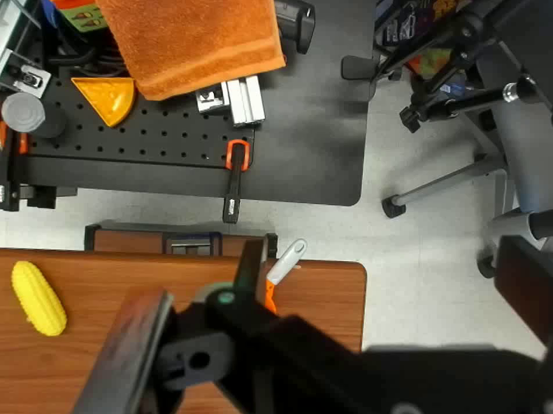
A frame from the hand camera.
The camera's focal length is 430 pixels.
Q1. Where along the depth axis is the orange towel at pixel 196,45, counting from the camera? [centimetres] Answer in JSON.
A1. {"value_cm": 48.3}

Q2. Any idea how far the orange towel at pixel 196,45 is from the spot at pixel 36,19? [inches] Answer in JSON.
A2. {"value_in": 7.3}

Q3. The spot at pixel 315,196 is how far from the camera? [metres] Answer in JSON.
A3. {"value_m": 0.587}

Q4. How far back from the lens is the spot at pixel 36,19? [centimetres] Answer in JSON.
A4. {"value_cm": 50.2}

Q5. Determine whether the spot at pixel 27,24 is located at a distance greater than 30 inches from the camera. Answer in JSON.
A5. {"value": false}

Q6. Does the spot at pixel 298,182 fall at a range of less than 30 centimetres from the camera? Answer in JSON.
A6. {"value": false}

